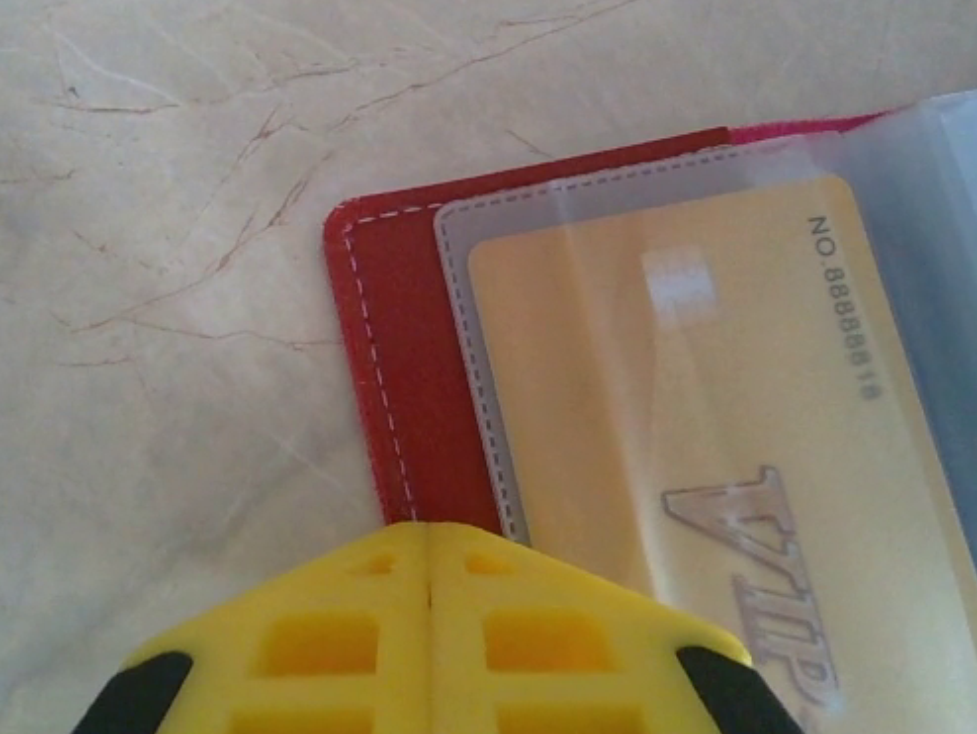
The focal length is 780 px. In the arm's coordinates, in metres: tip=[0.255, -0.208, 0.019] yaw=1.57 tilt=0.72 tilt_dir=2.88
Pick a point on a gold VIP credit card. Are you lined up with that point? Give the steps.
Gold VIP credit card: pixel (693, 392)
Spot straight below the gripper: (420, 564)
Error right in the picture: about 0.032 m
Error up in the picture: about 0.021 m
Picture right, in the arm's axes = (cos(yaw), sin(yaw)) = (cos(1.57), sin(1.57)) = (0.001, 1.000)
Picture up, in the arm's axes = (-sin(yaw), cos(yaw)) = (-1.000, 0.001)
Move = error right * picture right + error up * picture up = 0.032 * (0.001, 1.000) + 0.021 * (-1.000, 0.001) = (-0.021, 0.032) m
Target = tip + move = (0.255, -0.208) + (-0.021, 0.032) = (0.234, -0.176) m
Length of the move = sqrt((-0.021)^2 + 0.032^2) = 0.038 m
Lined up (within 0.02 m)? 0.038 >= 0.02, so no
